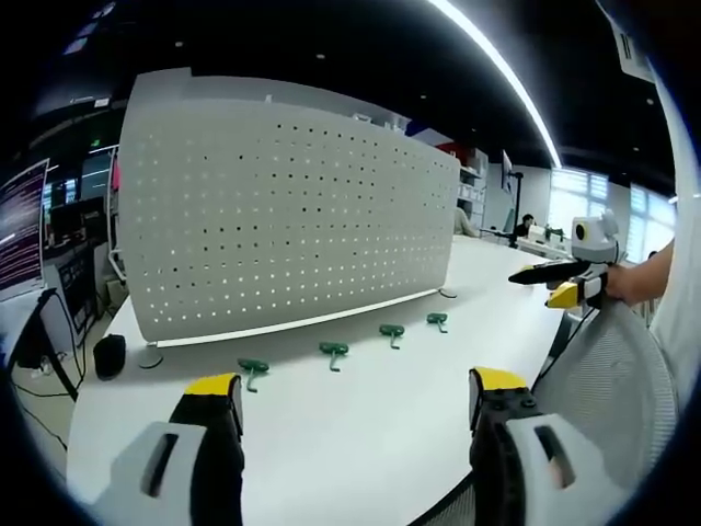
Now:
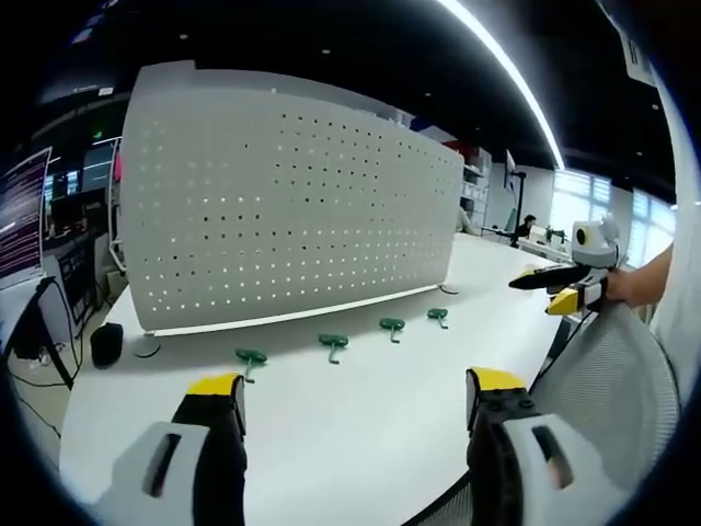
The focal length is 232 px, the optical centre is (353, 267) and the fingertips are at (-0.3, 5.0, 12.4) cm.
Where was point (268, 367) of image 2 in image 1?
[270, 376]
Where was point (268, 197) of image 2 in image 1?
[266, 208]
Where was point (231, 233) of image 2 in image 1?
[230, 245]
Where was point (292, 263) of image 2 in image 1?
[292, 272]
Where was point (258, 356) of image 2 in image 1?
[260, 365]
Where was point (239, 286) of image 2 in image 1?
[239, 296]
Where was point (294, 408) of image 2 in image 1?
[295, 416]
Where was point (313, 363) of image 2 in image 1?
[314, 371]
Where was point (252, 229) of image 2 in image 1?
[250, 240]
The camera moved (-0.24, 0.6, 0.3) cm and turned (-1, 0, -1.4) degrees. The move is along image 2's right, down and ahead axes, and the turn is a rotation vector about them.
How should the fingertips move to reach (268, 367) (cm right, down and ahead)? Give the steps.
Same point in image 1: (270, 376)
Lens distortion: too large to triangulate
Estimated depth ≈ 27.2 cm
Right of the camera ≈ -11.2 cm
Down from the camera ≈ 13.2 cm
Offset = (right, down, depth) - fingertips = (-11.2, 13.2, 27.2) - (-0.3, 5.0, 12.4) = (-10.9, 8.2, 14.8) cm
Between the fingers? no
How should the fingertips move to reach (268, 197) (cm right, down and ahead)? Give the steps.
Same point in image 1: (266, 208)
Lens distortion: small
Without the rotation = (266, 208) rotated by (1, 0, 1.4) degrees = (267, 202)
Parallax in y = 202 - 197 = 5 px, too small to triangulate
Estimated depth ≈ 31.1 cm
Right of the camera ≈ -12.3 cm
Down from the camera ≈ -10.1 cm
Offset = (right, down, depth) - fingertips = (-12.3, -10.1, 31.1) - (-0.3, 5.0, 12.4) = (-12.0, -15.1, 18.7) cm
Between the fingers? no
